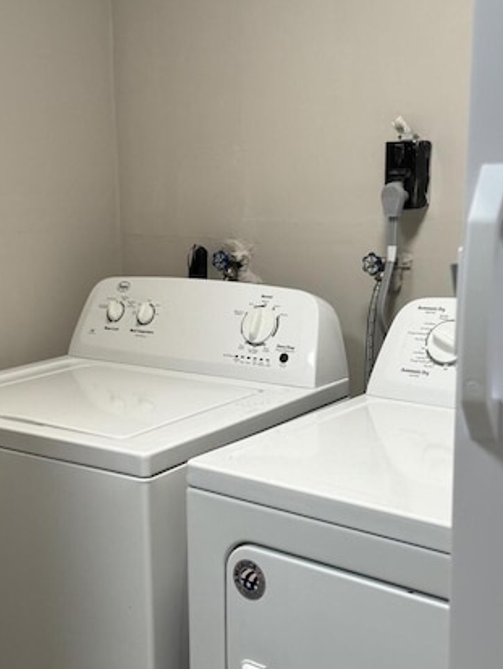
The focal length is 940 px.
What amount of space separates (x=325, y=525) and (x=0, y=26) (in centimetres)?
143

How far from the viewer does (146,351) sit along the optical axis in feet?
6.79

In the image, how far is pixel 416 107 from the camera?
193cm

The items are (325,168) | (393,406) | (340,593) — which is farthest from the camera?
(325,168)

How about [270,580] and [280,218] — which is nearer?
[270,580]

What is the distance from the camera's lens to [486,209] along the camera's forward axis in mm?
528

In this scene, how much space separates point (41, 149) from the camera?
222cm

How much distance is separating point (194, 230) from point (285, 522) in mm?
1144

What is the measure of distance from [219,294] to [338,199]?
1.08 feet

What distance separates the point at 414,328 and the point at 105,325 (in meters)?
0.74

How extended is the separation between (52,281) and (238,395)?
0.69 meters

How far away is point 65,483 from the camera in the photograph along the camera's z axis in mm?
1514

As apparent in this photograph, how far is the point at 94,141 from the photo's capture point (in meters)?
2.36

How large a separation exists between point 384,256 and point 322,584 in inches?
35.8

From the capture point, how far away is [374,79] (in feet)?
6.47

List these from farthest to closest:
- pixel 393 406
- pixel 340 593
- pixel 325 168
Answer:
pixel 325 168, pixel 393 406, pixel 340 593

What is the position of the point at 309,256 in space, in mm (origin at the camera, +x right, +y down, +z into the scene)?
(128, -172, 2110)

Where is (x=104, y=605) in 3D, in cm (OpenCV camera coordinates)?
(-24, 44, 150)

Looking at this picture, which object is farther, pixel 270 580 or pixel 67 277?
pixel 67 277

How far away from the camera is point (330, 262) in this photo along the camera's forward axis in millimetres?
2079

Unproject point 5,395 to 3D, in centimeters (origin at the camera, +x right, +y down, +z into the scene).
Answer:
(-49, 12, 185)

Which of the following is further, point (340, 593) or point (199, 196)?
point (199, 196)

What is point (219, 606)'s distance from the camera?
138 centimetres
